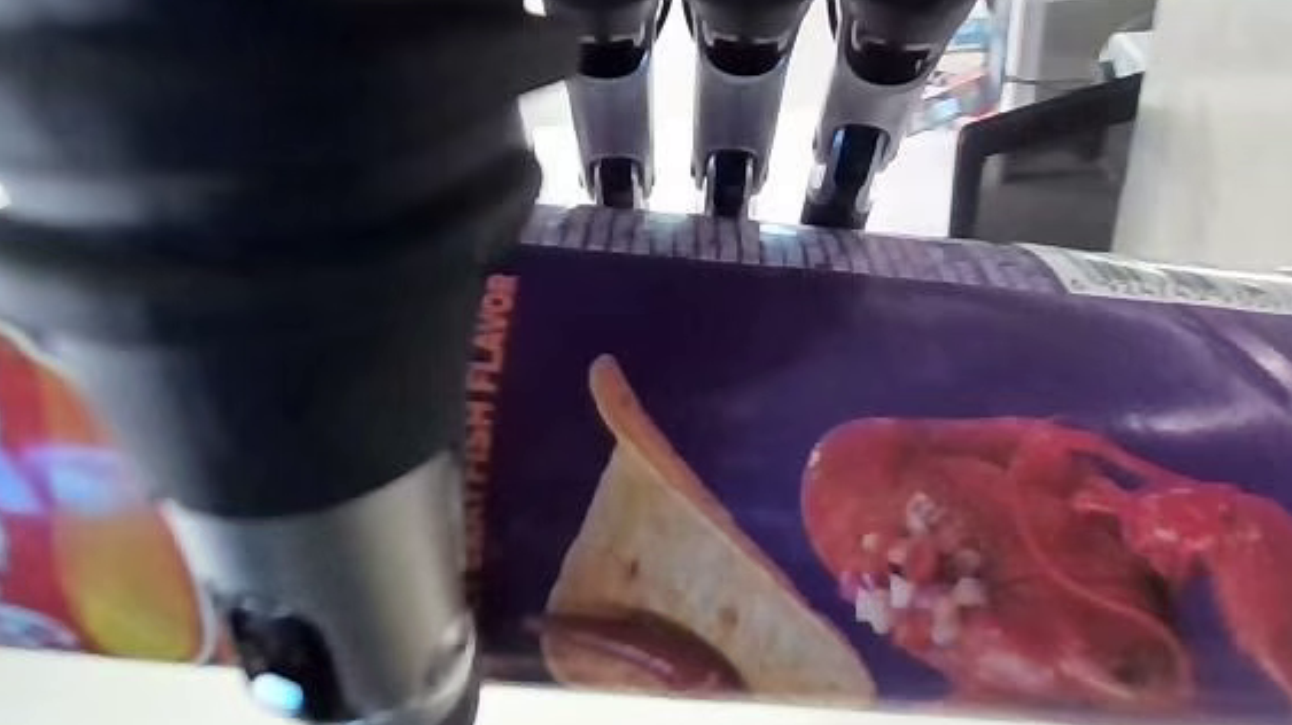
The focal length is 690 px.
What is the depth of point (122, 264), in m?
0.051
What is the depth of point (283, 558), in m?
0.064
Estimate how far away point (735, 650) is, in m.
0.093
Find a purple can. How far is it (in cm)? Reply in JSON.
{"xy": [783, 464], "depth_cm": 9.4}
